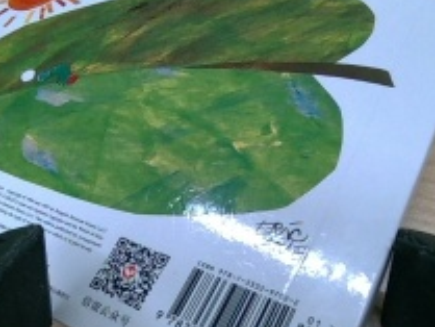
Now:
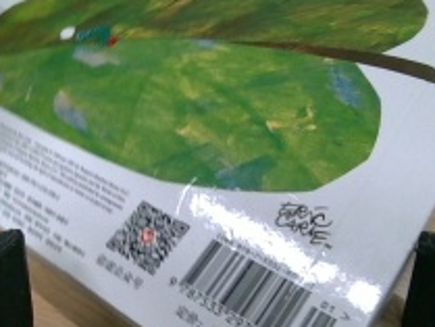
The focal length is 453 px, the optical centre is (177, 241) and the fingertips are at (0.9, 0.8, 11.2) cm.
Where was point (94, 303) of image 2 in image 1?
out of view
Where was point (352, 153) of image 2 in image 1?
[319, 164]
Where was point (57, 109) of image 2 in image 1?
[25, 153]
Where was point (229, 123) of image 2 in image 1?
[197, 148]
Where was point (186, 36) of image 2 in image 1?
[144, 66]
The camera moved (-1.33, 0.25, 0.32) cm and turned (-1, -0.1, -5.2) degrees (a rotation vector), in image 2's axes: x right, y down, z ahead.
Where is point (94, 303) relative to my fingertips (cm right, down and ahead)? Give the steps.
In image 1: out of view, so can't triangulate
Estimated depth ≈ 11.6 cm
Right of the camera = (x − centre x) × depth / focal length = (94 − 177) × 11.6 / 453 = -2.1 cm
Down from the camera = (y − centre y) × depth / focal length = (303 − 241) × 11.6 / 453 = 1.6 cm
Offset = (right, down, depth) − fingertips = (-2.1, 1.6, 11.6) − (0.9, 0.8, 11.2) = (-3.0, 0.8, 0.4) cm
Would the fingertips close on that exact spot? maybe
